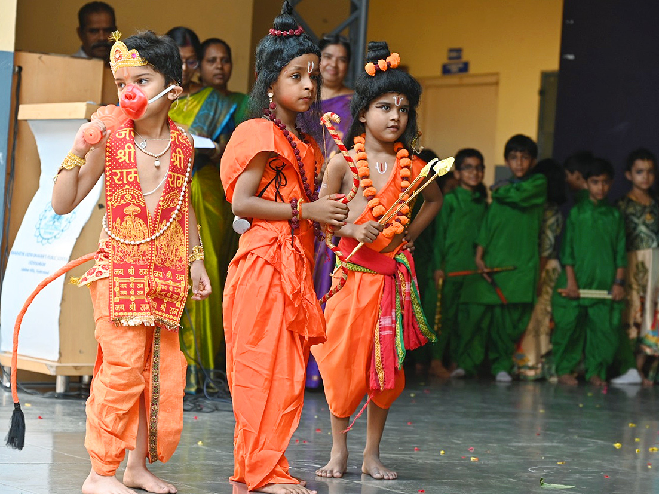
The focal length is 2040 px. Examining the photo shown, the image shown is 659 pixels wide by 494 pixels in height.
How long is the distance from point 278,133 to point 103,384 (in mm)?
1213

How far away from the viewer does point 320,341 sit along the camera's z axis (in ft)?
23.4

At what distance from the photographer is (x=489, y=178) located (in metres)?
22.2

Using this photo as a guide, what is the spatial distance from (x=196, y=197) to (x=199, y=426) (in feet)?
7.76

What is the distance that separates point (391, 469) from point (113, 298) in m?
1.95

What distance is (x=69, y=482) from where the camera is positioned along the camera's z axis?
667cm

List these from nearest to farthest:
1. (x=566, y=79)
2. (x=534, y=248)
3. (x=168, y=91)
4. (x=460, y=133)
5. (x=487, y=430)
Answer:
(x=168, y=91)
(x=487, y=430)
(x=534, y=248)
(x=566, y=79)
(x=460, y=133)

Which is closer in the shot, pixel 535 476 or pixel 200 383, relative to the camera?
pixel 535 476

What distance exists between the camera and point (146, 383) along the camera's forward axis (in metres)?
6.55

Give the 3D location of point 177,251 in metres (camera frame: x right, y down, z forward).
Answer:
(-0.50, 0.02, 6.68)

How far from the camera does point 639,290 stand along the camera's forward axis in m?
16.5

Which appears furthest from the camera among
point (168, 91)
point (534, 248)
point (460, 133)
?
point (460, 133)

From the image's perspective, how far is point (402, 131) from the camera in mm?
7901

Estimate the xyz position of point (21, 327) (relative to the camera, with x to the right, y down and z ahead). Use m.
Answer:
(-1.63, 0.43, 10.84)

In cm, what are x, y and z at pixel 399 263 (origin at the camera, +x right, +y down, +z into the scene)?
(27, 6, 792)

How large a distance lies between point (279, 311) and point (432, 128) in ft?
54.6

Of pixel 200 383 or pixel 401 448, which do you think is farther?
pixel 200 383

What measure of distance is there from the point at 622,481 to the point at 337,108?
4.44m

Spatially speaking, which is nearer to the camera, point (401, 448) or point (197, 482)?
point (197, 482)

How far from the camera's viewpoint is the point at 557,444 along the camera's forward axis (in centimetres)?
981

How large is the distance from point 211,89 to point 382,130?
4.09 metres

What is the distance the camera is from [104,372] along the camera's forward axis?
634cm

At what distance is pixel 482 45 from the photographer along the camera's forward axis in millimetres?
22043
